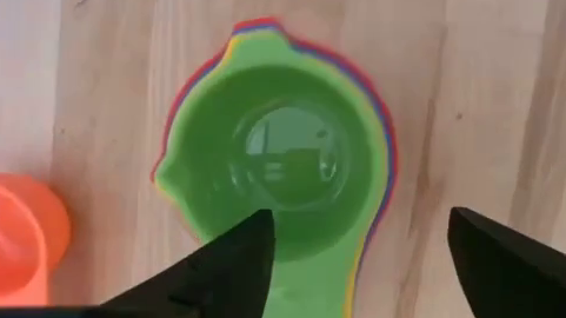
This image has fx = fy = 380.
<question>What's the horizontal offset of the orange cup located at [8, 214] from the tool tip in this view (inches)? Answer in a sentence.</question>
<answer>The left-right offset of the orange cup located at [8, 214] with respect to the end effector is 7 inches to the left.</answer>
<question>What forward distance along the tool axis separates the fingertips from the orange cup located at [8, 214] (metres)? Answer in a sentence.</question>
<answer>The approach-axis offset between the TCP and the orange cup located at [8, 214] is 0.08 metres.</answer>
